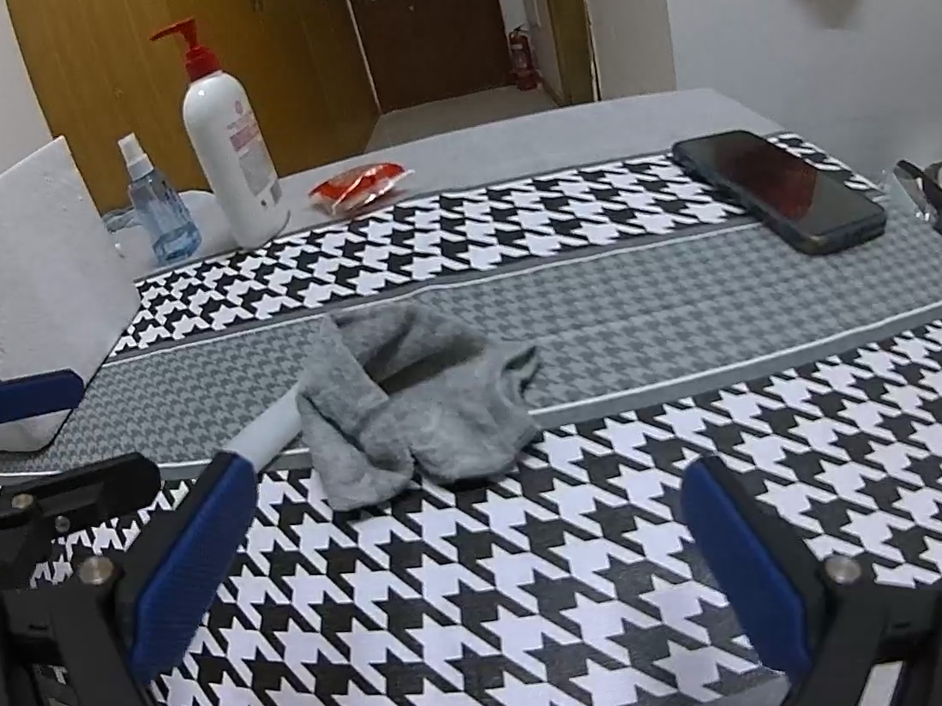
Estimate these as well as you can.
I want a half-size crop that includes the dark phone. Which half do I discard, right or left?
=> left
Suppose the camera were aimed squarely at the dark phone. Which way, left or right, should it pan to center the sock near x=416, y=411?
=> left
